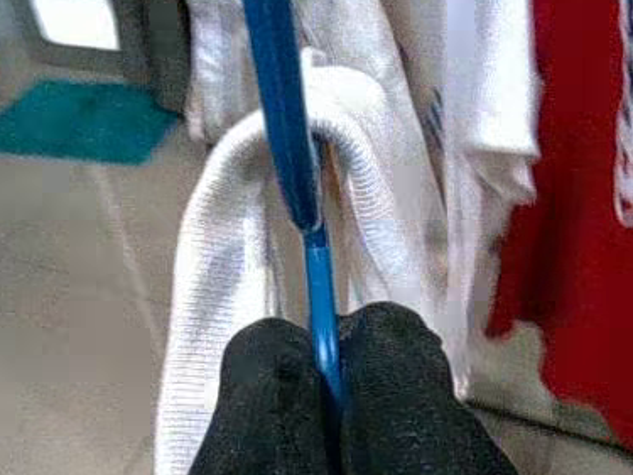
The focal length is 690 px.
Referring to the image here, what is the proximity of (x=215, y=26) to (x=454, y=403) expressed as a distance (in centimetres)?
48.9

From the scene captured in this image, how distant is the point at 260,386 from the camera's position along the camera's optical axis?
0.07 m

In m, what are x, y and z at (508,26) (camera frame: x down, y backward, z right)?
(-0.119, -0.404, 0.109)

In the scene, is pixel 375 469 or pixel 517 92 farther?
pixel 517 92

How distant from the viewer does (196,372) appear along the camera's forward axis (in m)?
0.12

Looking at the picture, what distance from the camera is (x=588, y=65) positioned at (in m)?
0.56

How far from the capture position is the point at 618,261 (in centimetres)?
60.1

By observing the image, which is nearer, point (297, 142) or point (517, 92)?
point (297, 142)

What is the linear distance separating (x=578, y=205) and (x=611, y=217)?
3.2 cm

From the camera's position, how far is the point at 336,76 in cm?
12.9

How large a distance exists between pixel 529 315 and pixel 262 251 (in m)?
0.66

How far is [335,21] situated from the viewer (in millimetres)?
448

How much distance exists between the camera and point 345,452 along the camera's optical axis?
0.07 m

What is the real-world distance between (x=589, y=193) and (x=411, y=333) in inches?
22.03

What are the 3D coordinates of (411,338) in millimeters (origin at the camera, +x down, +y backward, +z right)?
(13, -85, 12)

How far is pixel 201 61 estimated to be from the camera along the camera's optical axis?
554 mm
